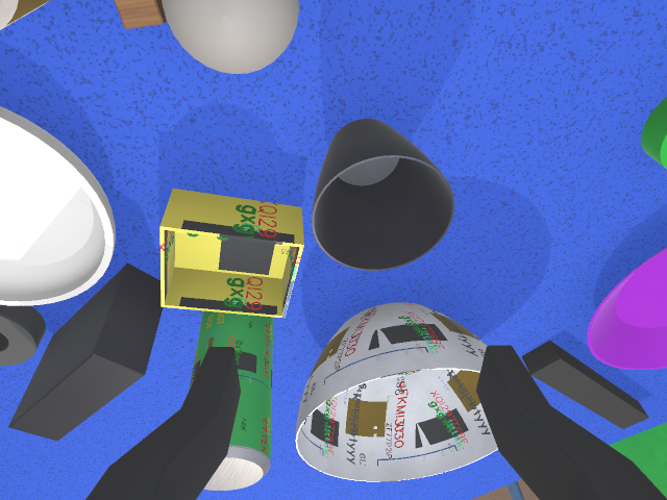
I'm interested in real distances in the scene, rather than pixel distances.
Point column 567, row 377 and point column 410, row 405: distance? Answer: 159 mm
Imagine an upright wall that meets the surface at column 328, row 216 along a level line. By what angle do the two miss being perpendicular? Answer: 79°
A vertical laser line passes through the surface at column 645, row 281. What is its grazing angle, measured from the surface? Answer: 90°
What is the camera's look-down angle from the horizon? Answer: 48°
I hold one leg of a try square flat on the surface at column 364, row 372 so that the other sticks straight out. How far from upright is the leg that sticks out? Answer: 85°
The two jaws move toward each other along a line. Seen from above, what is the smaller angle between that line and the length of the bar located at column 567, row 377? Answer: 41°
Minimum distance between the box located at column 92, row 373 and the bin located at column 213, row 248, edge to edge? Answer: 17 mm
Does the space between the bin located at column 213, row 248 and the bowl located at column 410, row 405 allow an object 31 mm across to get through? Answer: yes
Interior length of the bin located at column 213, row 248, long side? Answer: 78 mm
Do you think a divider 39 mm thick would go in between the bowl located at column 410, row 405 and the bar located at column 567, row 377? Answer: yes
